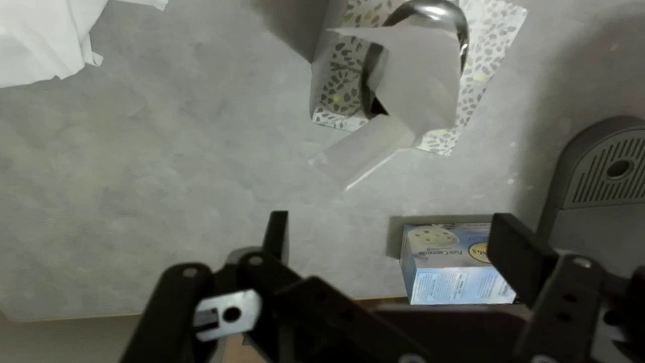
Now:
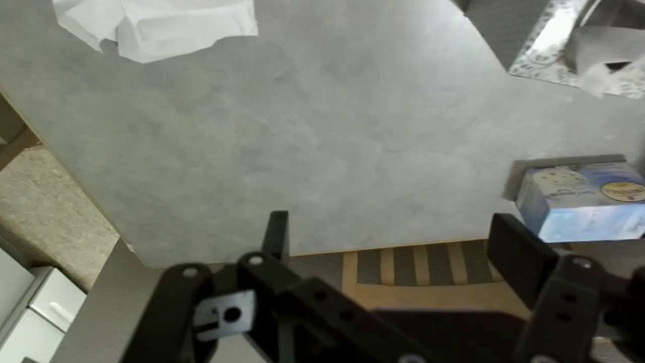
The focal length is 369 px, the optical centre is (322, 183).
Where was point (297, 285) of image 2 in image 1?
on the gripper
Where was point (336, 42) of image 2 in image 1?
[190, 84]
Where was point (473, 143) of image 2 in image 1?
[347, 196]
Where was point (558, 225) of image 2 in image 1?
[427, 285]
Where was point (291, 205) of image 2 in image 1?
[168, 254]
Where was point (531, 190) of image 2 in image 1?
[406, 248]
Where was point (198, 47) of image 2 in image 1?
[39, 79]
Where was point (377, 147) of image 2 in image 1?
[249, 195]
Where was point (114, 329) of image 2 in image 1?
out of view
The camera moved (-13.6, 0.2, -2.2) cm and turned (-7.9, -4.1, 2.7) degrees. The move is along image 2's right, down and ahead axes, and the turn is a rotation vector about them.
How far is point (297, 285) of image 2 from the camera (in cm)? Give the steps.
Match in image 1: it moves with the camera, so can't triangulate
Estimated depth ≈ 9.6 cm
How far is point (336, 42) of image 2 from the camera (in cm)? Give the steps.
Match in image 1: (190, 84)
Lens distortion: small
With the camera's turn undone = (190, 84) rotated by (7.9, 4.1, -2.7) degrees = (208, 36)
Shift in x = 208 − 336 = -128 px
Pixels from centre = 208 − 322 = -114 px
Depth = (focal length × move right − pixels from centre × move ahead) ÷ shift = (369 × (-13.6) − (-114) × (-2.2)) ÷ (-128) = (-5018.4 − 250.8) ÷ (-128) = -5269.2 ÷ (-128) = 41.2 cm
